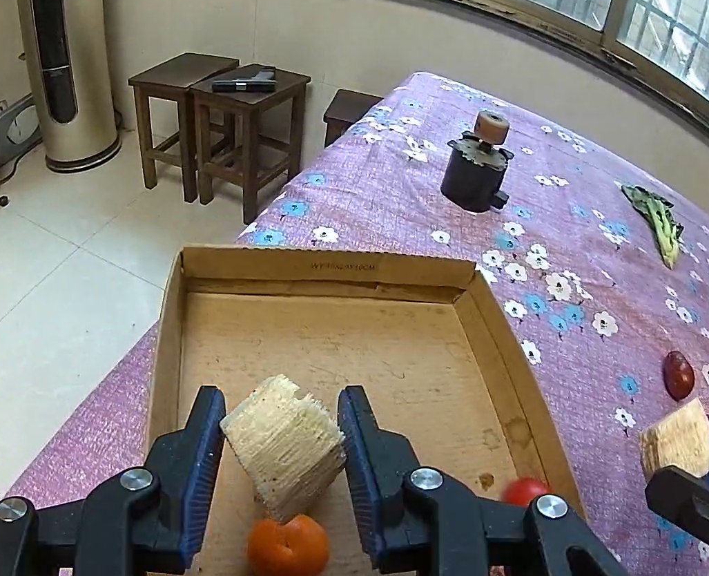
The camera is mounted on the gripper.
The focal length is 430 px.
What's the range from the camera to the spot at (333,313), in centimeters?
About 27.2 centimeters from the camera.

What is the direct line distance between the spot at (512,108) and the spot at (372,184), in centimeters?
roughly 45.0 centimeters

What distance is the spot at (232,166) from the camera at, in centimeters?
Somewhere near 150.1 centimeters.

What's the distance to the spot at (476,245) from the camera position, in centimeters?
I'd estimate 37.3 centimeters.

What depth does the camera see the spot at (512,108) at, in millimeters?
Depth: 678 millimeters.

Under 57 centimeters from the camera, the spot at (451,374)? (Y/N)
Y

